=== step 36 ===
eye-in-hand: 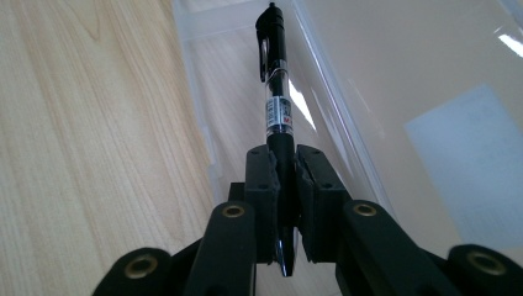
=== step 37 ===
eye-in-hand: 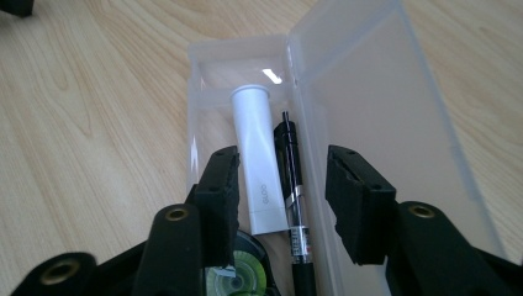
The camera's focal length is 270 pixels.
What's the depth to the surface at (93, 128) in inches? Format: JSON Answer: {"answer_in": 7.4}
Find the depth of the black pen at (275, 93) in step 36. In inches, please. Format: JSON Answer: {"answer_in": 4.4}
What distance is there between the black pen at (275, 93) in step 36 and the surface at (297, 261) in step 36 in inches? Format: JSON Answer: {"answer_in": 3.2}
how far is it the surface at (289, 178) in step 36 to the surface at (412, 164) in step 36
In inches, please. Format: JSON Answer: {"answer_in": 3.7}
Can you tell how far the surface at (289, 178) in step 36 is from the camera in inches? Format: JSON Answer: {"answer_in": 3.6}
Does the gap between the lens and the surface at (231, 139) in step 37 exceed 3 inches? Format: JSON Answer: {"answer": true}
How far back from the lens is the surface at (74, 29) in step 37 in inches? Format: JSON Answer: {"answer_in": 8.8}
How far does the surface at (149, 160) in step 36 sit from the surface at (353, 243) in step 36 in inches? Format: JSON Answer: {"answer_in": 4.7}
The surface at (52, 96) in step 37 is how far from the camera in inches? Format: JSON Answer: {"answer_in": 7.8}
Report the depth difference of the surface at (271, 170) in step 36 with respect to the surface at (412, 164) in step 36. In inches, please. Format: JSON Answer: {"answer_in": -2.5}
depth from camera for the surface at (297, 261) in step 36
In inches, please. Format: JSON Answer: {"answer_in": 5.1}
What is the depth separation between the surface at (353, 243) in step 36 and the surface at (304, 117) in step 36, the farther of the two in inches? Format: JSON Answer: {"answer_in": 3.7}
